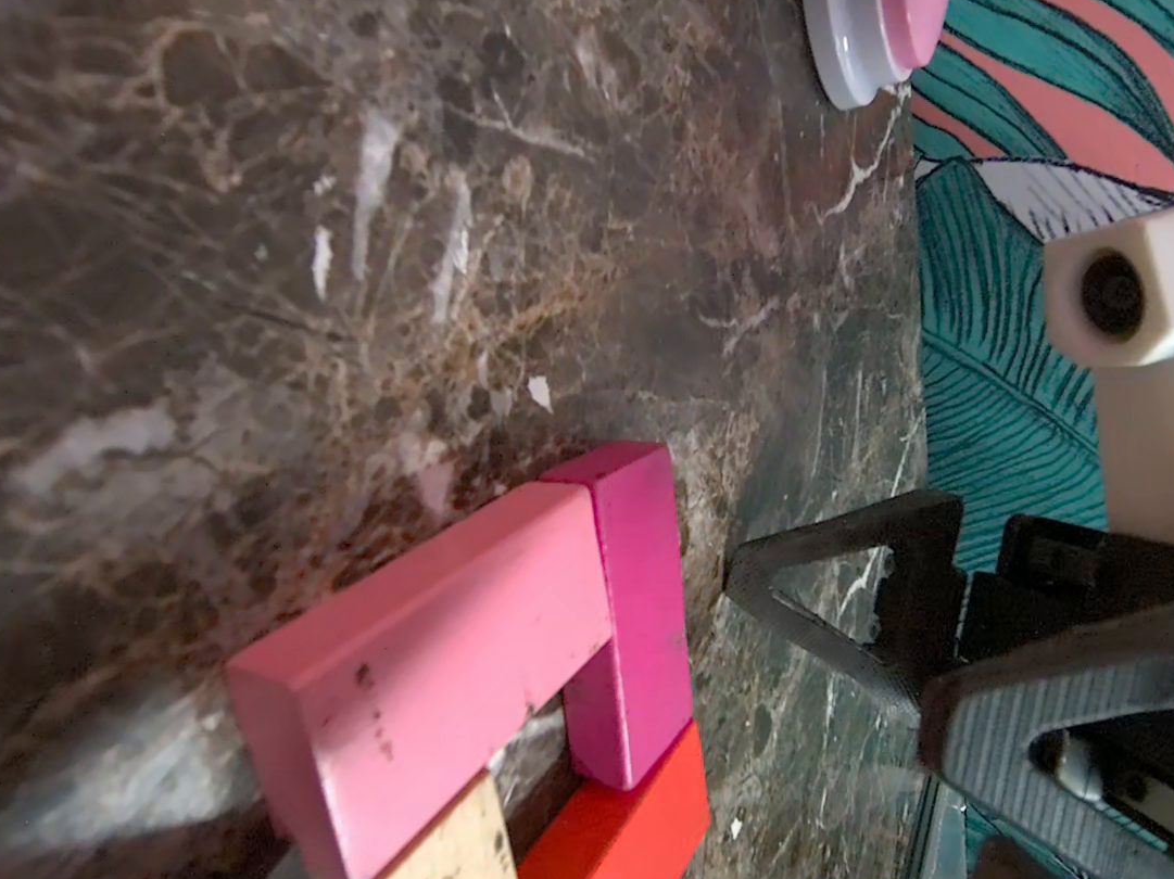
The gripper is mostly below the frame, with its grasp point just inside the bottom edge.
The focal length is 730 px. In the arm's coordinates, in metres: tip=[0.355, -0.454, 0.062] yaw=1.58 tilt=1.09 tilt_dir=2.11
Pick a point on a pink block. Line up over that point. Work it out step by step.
Pink block: pixel (398, 683)
Spot straight below the gripper: (479, 825)
Gap right in the picture ≈ -0.016 m
Gap up in the picture ≈ 0.024 m
Picture right, in the arm's axes = (cos(yaw), sin(yaw)) = (cos(1.58), sin(1.58)) = (-0.009, 1.000)
Picture up, in the arm's axes = (-sin(yaw), cos(yaw)) = (-1.000, -0.009)
Move = gap right × picture right + gap up × picture up = -0.016 × (-0.009, 1.000) + 0.024 × (-1.000, -0.009) = (-0.024, -0.016) m
Target = tip + move = (0.355, -0.454) + (-0.024, -0.016) = (0.331, -0.470) m
Distance to move = √((-0.024)² + (-0.016)²) = 0.029 m
Lined up already (within 0.02 m)? 0.029 ≥ 0.02, so no
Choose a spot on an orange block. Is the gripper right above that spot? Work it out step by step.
Orange block: pixel (600, 873)
Spot straight below the gripper: (479, 825)
Gap right in the picture ≈ 0.032 m
Gap up in the picture ≈ -0.020 m
Picture right, in the arm's axes = (cos(yaw), sin(yaw)) = (cos(1.58), sin(1.58)) = (-0.009, 1.000)
Picture up, in the arm's axes = (-sin(yaw), cos(yaw)) = (-1.000, -0.009)
Move = gap right × picture right + gap up × picture up = 0.032 × (-0.009, 1.000) + (-0.020) × (-1.000, -0.009) = (0.020, 0.032) m
Target = tip + move = (0.355, -0.454) + (0.020, 0.032) = (0.375, -0.422) m
Distance to move = √(0.020² + 0.032²) = 0.038 m
Lined up (within 0.02 m)? 0.038 ≥ 0.02, so no
